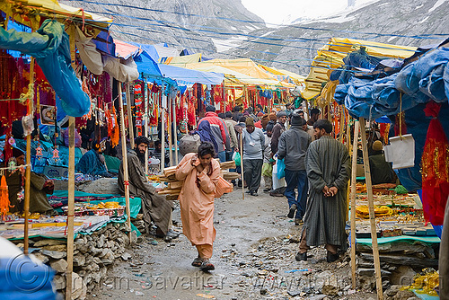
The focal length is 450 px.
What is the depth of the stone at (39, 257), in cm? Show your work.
Edges: (32, 253), (47, 262)
True size ≈ 17.0 cm
Apparent size = √((47 − 32)² + (262 − 253)²) = 17 px
Depth = focal length × true size / apparent size = 450 × 17.0 / 17 = 450.0 cm
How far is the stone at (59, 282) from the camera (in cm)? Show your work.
Edges: (59, 274), (59, 289)
True size ≈ 14.9 cm
Apparent size = 289 − 274 = 15 px
Depth = focal length × true size / apparent size = 450 × 14.9 / 15 = 447.0 cm
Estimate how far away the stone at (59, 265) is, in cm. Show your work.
Edges: (49, 264), (67, 264)
True size ≈ 17.8 cm
Apparent size = 67 − 49 = 18 px
Depth = focal length × true size / apparent size = 450 × 17.8 / 18 = 445.0 cm
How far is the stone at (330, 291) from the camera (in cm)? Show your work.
Edges: (321, 289), (338, 291)
True size ≈ 19.6 cm
Apparent size = √((338 − 321)² + (291 − 289)²) = 17 px
Depth = focal length × true size / apparent size = 450 × 19.6 / 17 = 518.8 cm
